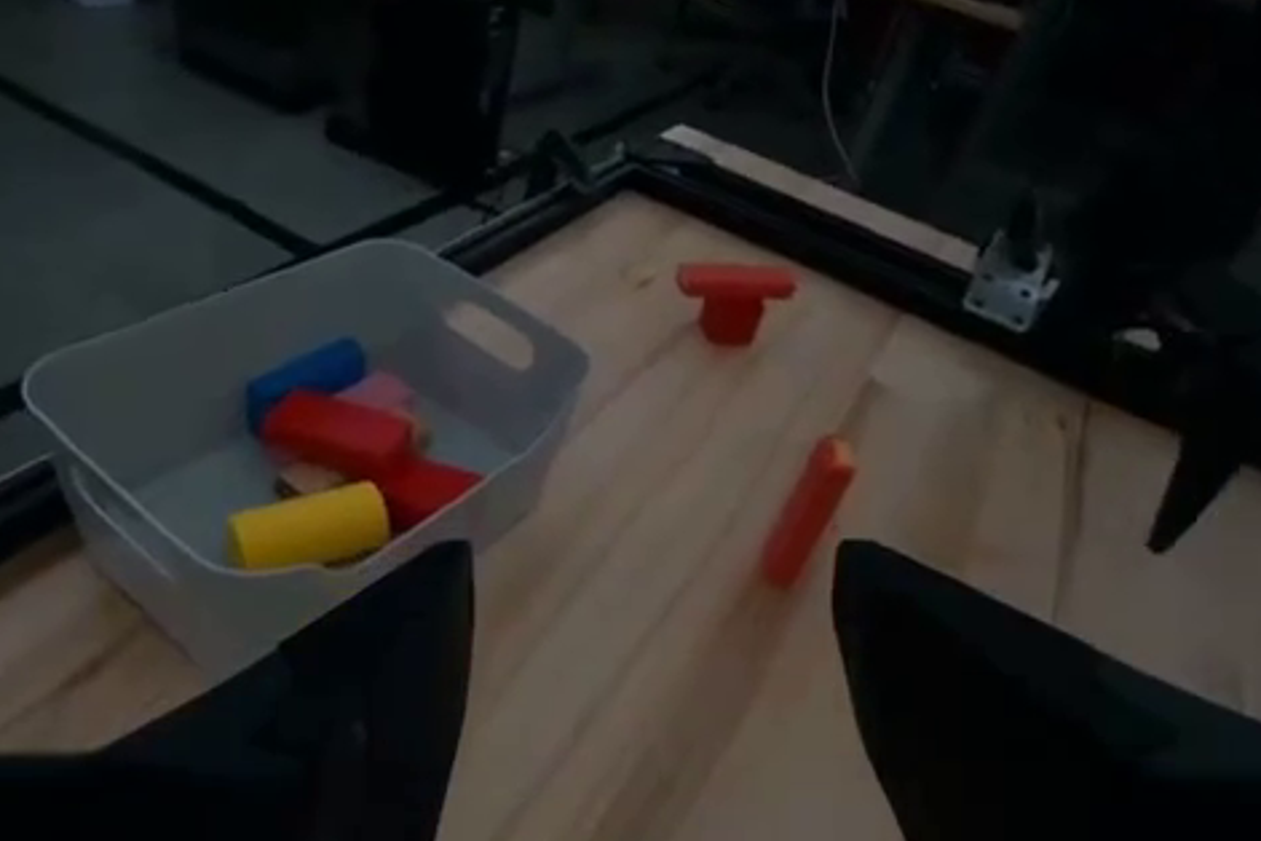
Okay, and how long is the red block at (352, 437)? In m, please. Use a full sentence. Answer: A ruler laid along the red block at (352, 437) would read about 0.07 m.
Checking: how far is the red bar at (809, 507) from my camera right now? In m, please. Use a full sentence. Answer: In this image, the depth of the red bar at (809, 507) is roughly 0.39 m.
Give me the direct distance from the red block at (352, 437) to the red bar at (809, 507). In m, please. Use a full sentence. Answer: The direct distance between the red block at (352, 437) and the red bar at (809, 507) works out to 0.21 m.
